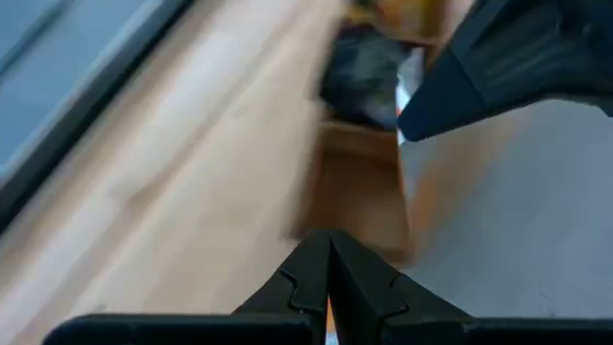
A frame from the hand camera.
[request] In terms of distance from the camera, does the surface at (484, 3) exceed the surface at (312, 219)? Yes or no?
[reply] No.
[request] In terms of distance from the camera, does the surface at (35, 211) exceed the surface at (465, 52)? Yes or no?
[reply] Yes.
[request] In terms of distance from the camera, does the wooden box at (357, 193) exceed the surface at (594, 88)? Yes or no?
[reply] Yes.
[request] How far away from the viewer does the surface at (189, 177) sit? Tell me briefly.
[reply] Somewhere near 11.6 inches.
[request] What's the distance to the surface at (451, 209) from the camera position? Tell me briefly.
[reply] Estimated at 10.5 inches.
[request] The surface at (35, 211) from the wooden box at (357, 193), distance? Tell me briefly.
[reply] Best guess: 11.0 inches.
[request] In the actual world, the surface at (594, 88) is how far from the surface at (465, 52)? Tell me briefly.
[reply] They're about 1.8 inches apart.
[request] Estimate the distance that separates the surface at (451, 209) and the surface at (189, 177). Tell me briefly.
[reply] Just about 8.3 inches.
